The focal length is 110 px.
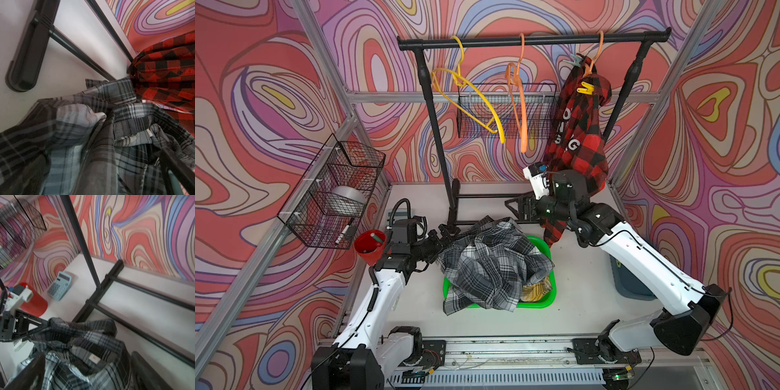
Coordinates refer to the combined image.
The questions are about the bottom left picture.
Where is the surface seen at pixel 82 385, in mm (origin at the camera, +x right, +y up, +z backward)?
(-27, -159, -206)

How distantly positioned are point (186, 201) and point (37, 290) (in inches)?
30.45

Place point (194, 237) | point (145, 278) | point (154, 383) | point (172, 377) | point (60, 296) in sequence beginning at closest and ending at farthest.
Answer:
point (154, 383) → point (172, 377) → point (194, 237) → point (145, 278) → point (60, 296)

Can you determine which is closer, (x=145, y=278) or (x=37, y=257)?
(x=145, y=278)

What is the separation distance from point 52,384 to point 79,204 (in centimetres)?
68.7

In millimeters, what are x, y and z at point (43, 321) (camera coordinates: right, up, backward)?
(-141, -69, -287)

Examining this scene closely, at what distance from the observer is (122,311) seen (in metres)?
0.48

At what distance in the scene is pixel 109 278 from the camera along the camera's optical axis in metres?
0.56

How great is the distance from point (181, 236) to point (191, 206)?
0.282ft

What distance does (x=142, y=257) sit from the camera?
1.889 ft

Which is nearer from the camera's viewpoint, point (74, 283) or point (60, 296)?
point (60, 296)

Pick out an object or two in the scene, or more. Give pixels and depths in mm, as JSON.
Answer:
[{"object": "calculator", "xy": [60, 285], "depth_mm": 636}]

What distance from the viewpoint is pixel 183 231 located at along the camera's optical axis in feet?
1.35

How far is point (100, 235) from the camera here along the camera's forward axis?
63.6cm

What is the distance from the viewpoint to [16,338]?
25.6 cm

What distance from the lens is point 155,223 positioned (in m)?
0.44

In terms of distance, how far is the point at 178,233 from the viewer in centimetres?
42.2

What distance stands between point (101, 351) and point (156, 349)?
0.22m
